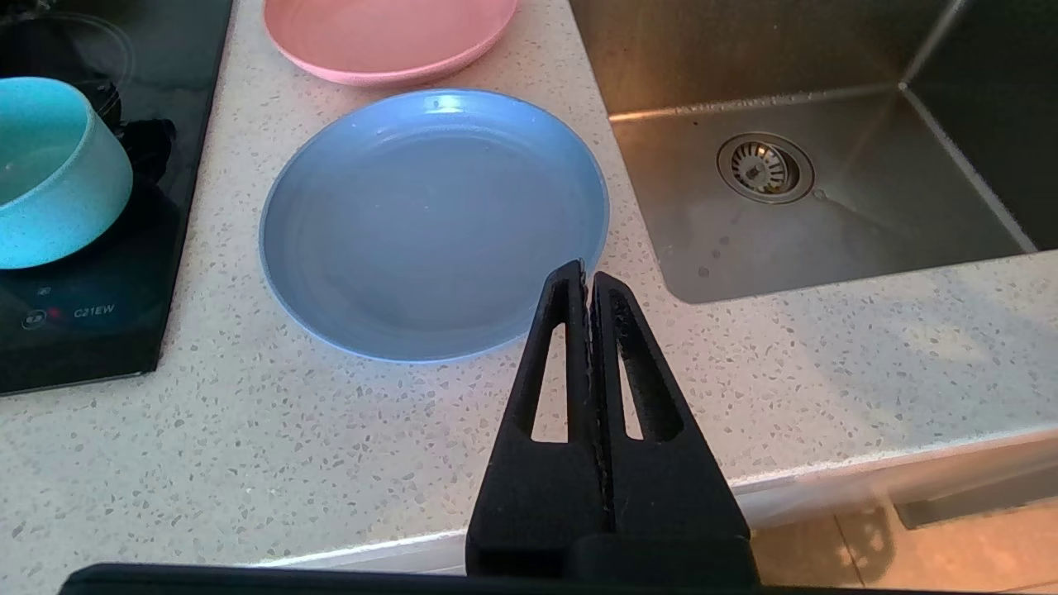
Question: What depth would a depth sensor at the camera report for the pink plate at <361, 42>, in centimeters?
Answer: About 41.3cm.

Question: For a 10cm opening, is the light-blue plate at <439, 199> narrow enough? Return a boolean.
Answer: False

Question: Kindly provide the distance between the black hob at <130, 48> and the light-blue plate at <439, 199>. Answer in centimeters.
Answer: My estimate is 30.6cm.

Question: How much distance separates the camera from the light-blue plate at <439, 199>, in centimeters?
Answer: 33.5cm, roughly.

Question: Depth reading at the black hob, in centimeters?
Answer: Depth: 42.0cm.

